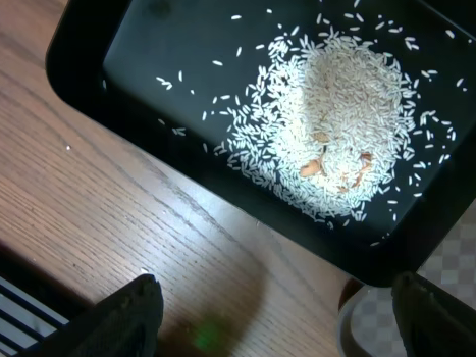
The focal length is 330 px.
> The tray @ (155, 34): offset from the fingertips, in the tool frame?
8.3 cm left; 5.9 cm up; 17.9 cm forward
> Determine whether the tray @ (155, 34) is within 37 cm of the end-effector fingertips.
yes
